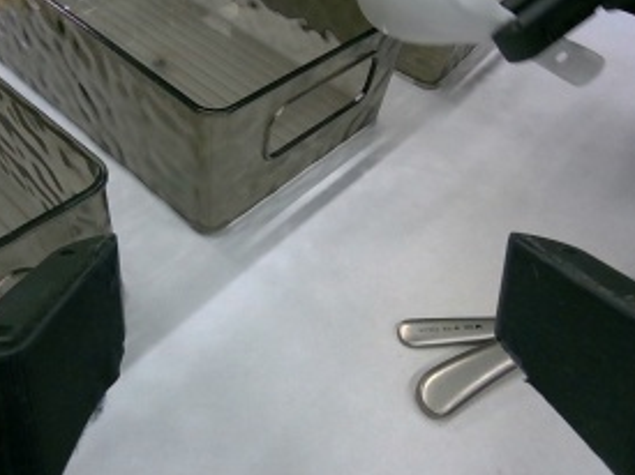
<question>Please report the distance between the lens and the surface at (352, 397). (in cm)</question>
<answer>Approximately 20.7cm.</answer>
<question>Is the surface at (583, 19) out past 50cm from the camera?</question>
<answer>No</answer>
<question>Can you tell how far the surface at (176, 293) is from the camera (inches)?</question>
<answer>Roughly 8.7in.</answer>
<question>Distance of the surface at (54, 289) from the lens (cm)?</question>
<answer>I'd estimate 7.2cm.</answer>
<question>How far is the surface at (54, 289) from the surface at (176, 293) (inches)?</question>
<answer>approx 6.0in</answer>
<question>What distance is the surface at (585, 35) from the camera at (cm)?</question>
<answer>It's 44.6cm away.</answer>
